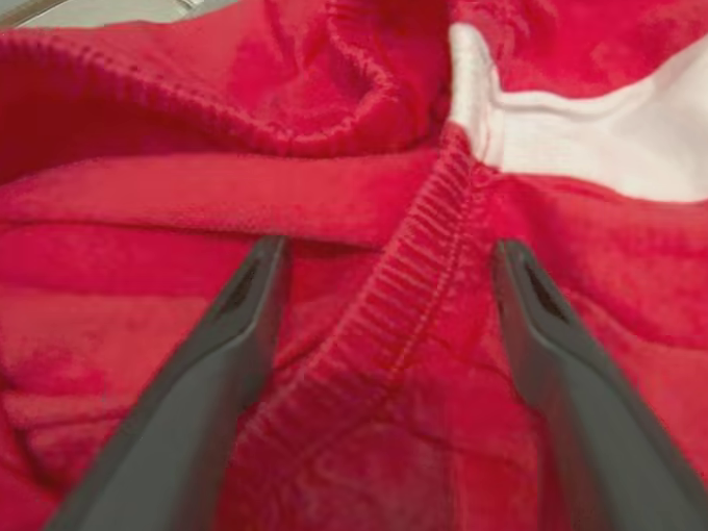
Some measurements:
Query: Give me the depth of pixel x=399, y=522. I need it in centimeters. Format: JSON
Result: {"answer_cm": 7.6}
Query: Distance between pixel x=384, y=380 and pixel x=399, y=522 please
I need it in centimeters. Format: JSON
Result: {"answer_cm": 2.0}
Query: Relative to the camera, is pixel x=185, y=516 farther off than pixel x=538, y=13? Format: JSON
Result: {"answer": false}
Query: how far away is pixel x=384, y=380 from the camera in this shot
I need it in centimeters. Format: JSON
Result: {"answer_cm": 8.0}
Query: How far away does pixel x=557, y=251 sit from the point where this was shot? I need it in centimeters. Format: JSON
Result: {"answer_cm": 8.6}
